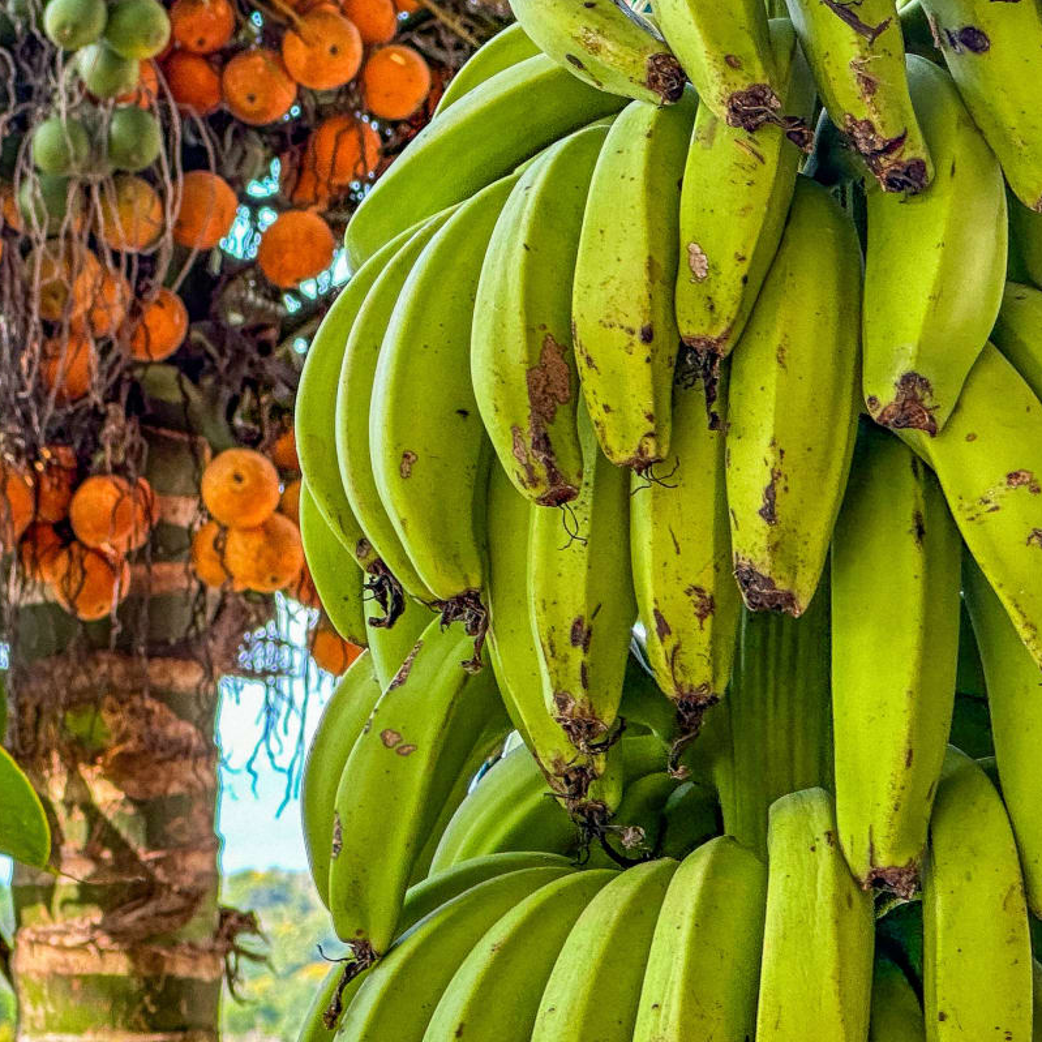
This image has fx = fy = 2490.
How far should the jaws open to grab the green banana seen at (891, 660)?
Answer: approximately 0.042 meters
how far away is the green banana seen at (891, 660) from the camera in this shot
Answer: approximately 0.822 meters
